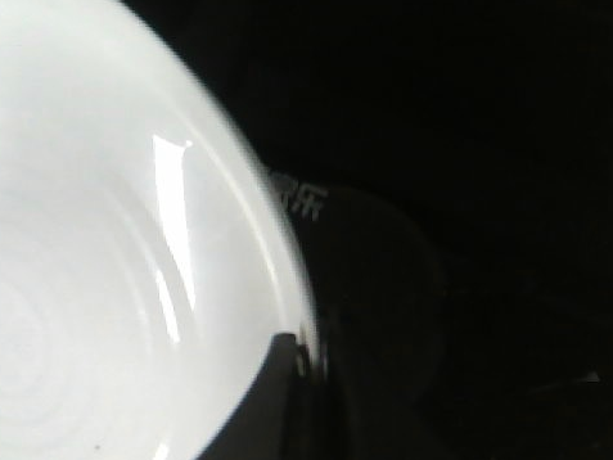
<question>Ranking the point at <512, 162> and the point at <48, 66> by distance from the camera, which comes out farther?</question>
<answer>The point at <512, 162>.</answer>
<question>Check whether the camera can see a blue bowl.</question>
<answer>No.</answer>
